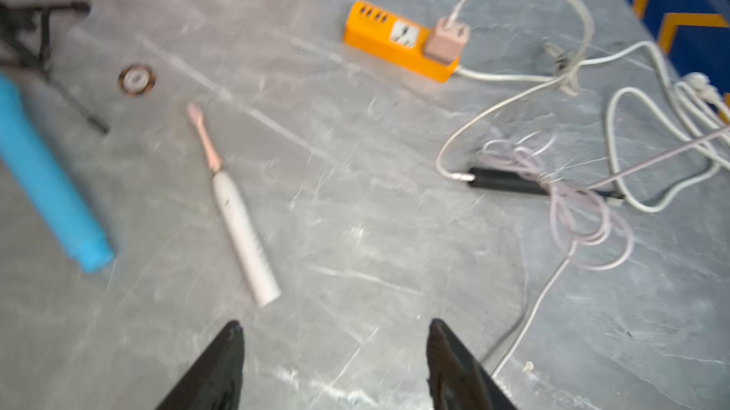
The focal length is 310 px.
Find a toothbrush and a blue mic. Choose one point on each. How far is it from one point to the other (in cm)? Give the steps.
Toothbrush: pixel (240, 220), depth ~ 31.3 cm
Blue mic: pixel (21, 159), depth ~ 28.8 cm
Difference in the image plane ~ 20.7 cm
Depth difference = 31.3 - 28.8 = 2.5 cm
Distance = sqrt(difference in the image plane**2 + depth difference**2) = sqrt(20.7**2 + 2.5**2) = 20.9 cm
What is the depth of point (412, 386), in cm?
30.6
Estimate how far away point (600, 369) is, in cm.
33.9
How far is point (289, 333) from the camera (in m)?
0.305
